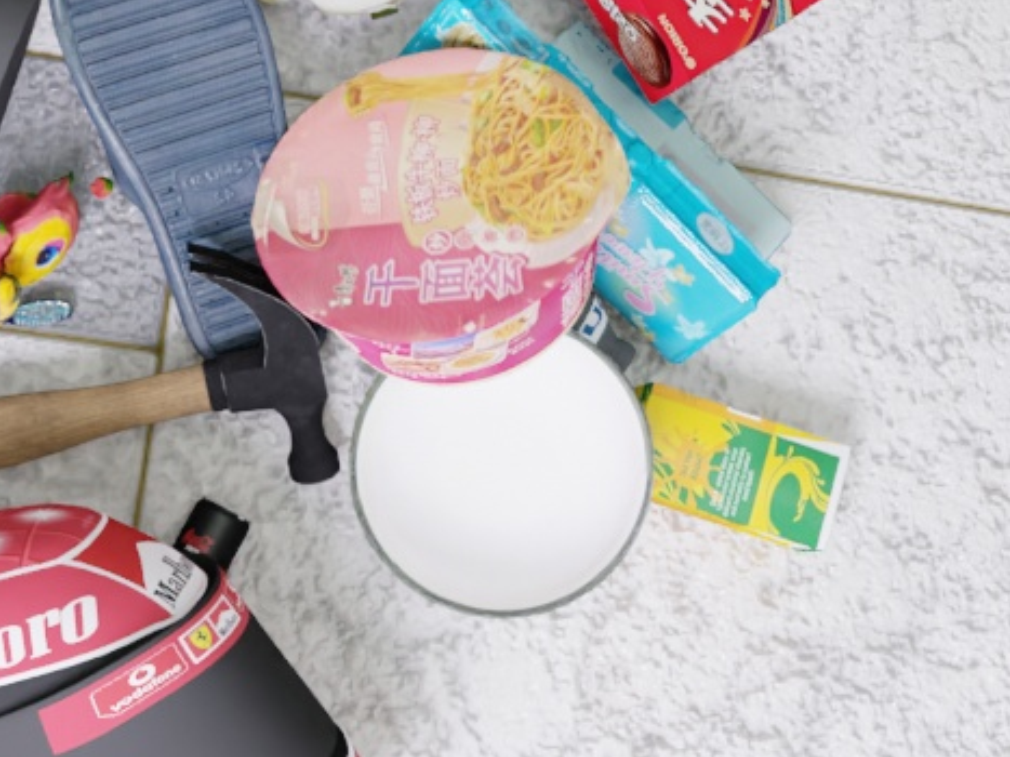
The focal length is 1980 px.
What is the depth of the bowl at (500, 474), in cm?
102.5
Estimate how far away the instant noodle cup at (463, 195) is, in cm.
98.4
